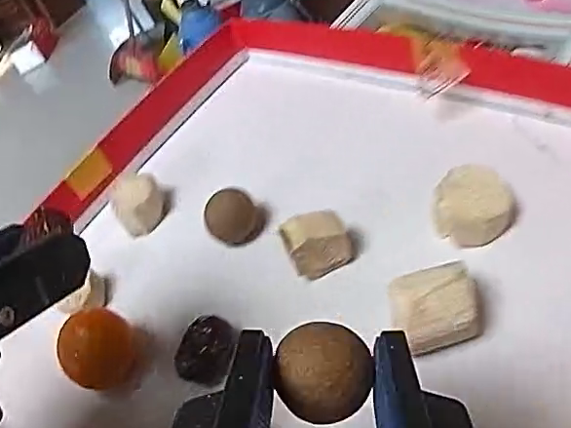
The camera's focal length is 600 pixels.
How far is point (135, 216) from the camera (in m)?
0.272
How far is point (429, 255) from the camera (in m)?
0.220
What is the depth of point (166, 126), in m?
0.326
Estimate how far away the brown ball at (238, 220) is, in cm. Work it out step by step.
Physical size ~ 2.6 cm
Edges: (207, 199), (258, 235)
Size in pixels = sqrt((258 - 207)**2 + (235 - 199)**2) = 62 px
Depth = focal length * physical size / size in pixels = 600 * 2.6 / 62 = 25.2 cm
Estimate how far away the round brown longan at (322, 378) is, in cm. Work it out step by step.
Physical size ~ 2.1 cm
Edges: (318, 425), (329, 321)
Size in pixels = sqrt((329 - 318)**2 + (425 - 321)**2) = 105 px
Depth = focal length * physical size / size in pixels = 600 * 2.1 / 105 = 12.0 cm
